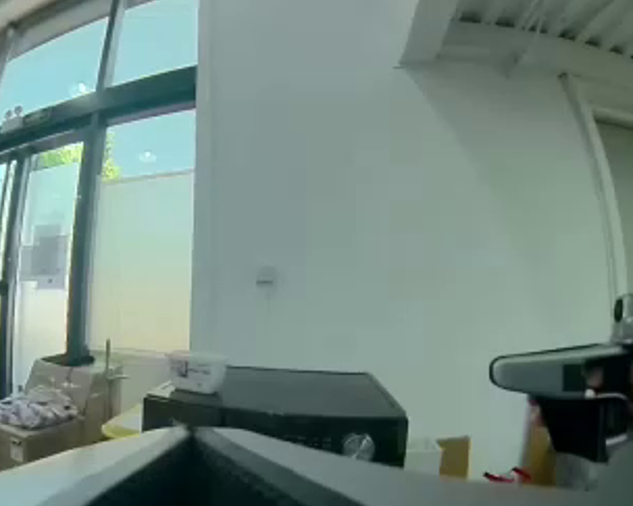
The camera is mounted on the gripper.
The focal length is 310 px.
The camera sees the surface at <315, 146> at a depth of 1.63 m.
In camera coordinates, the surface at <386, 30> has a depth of 1.76 m.
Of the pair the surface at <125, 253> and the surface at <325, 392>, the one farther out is the surface at <125, 253>.
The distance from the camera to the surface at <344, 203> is 1.59 m.
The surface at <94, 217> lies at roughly 1.81 m from the camera.
